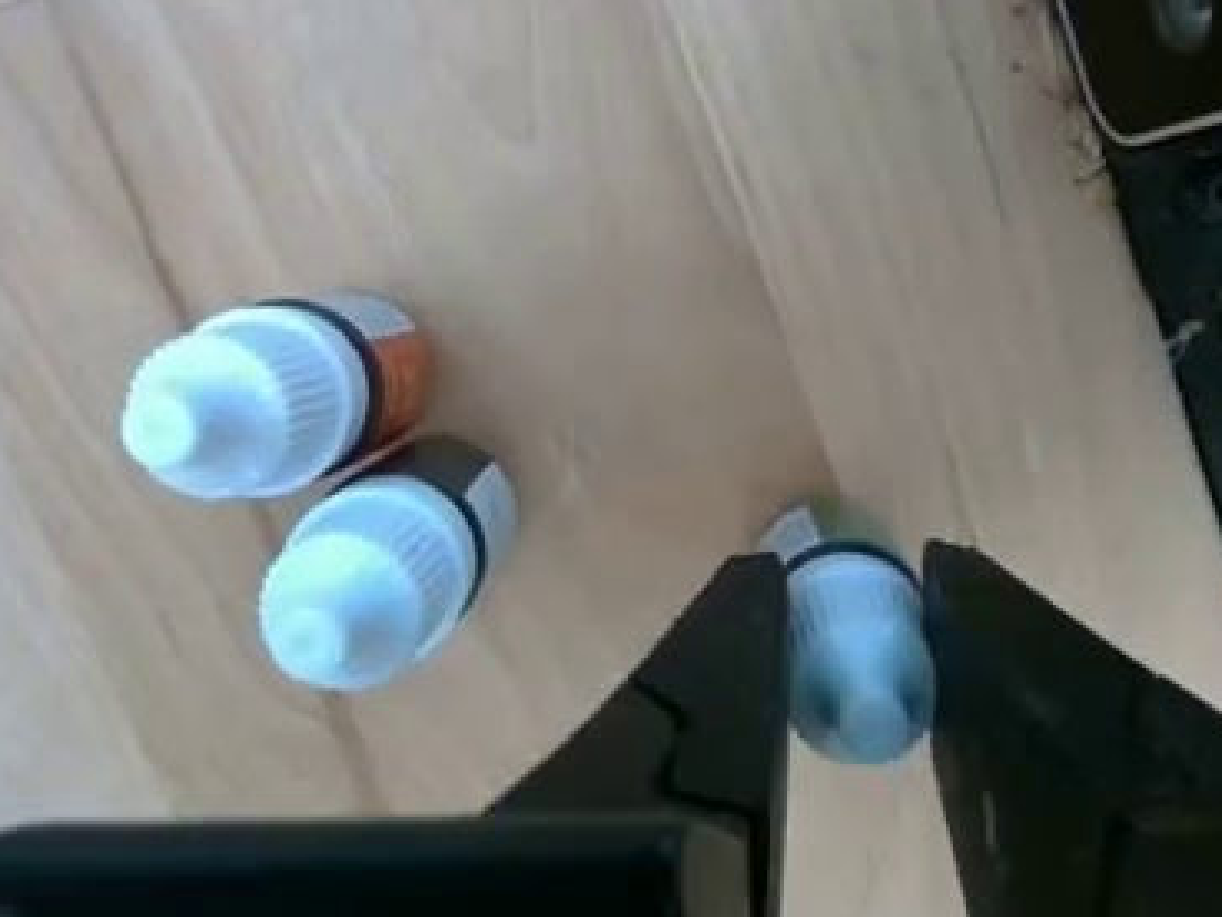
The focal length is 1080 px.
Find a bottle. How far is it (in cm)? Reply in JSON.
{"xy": [280, 393], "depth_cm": 9.1}
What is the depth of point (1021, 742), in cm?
7.3
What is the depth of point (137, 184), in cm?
12.6
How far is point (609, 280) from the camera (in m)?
0.131
